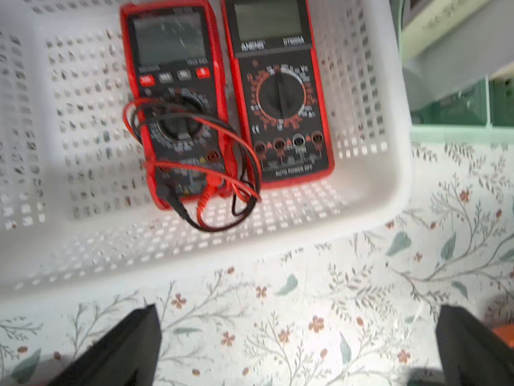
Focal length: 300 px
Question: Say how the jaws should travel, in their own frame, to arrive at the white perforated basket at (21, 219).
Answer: The TCP reaches the white perforated basket at (21, 219) after a tool-frame translation of 22.3 centimetres left, 6.7 centimetres down and 13.2 centimetres forward.

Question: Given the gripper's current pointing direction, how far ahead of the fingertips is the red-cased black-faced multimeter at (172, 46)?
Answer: Close to 20.7 centimetres.

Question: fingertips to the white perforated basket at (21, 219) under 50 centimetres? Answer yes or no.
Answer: Yes.

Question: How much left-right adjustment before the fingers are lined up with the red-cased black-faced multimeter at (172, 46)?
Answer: For the red-cased black-faced multimeter at (172, 46): 10.5 centimetres left.

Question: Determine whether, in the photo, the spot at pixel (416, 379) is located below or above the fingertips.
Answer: The spot at pixel (416, 379) appears below the fingertips in the photo.

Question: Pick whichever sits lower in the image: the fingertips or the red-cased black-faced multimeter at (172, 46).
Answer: In the image, the fingertips appear lower than the red-cased black-faced multimeter at (172, 46).

